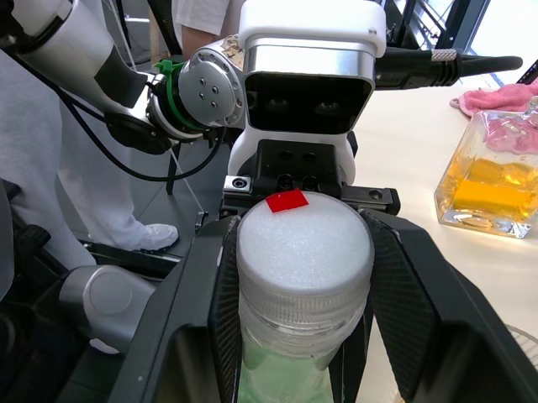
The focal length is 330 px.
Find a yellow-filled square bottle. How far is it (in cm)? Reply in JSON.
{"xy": [493, 180], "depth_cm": 32.8}
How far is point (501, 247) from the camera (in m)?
0.352
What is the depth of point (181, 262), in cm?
7.5
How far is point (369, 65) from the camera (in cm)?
9.3
